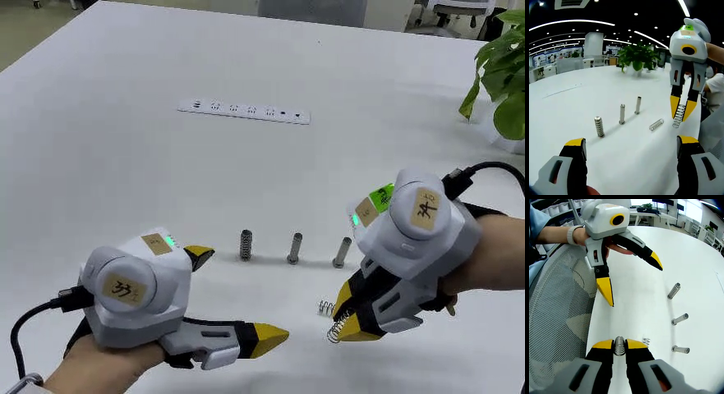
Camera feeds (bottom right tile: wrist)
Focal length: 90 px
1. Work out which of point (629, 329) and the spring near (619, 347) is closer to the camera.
the spring near (619, 347)
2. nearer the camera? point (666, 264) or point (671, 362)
point (671, 362)
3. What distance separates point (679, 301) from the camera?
21.5 cm
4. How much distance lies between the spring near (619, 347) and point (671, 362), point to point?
16.0 cm
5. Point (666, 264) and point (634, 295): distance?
18.6 cm
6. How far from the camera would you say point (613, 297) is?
23.4 cm
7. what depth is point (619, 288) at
24.7 cm
